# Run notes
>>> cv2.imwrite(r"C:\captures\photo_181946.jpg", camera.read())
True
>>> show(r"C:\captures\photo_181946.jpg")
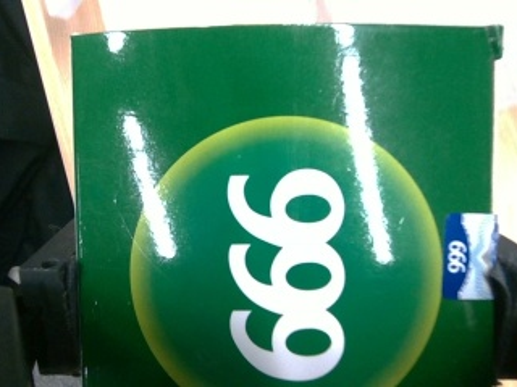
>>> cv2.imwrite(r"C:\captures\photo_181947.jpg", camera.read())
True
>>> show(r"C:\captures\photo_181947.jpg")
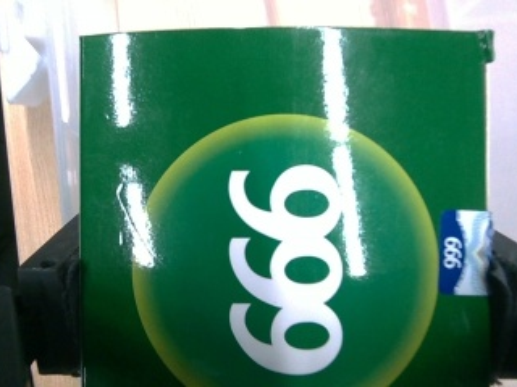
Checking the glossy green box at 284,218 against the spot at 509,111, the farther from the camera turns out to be the spot at 509,111.
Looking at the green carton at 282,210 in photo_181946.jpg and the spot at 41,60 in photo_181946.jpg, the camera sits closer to the green carton at 282,210 in photo_181946.jpg.
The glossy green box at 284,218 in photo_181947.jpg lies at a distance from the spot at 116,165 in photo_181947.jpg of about 33 millimetres.
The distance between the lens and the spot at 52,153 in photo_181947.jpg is 191 millimetres.
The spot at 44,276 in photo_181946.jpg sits 62 millimetres from the camera.
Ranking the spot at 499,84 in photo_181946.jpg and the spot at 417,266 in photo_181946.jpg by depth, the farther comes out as the spot at 499,84 in photo_181946.jpg.
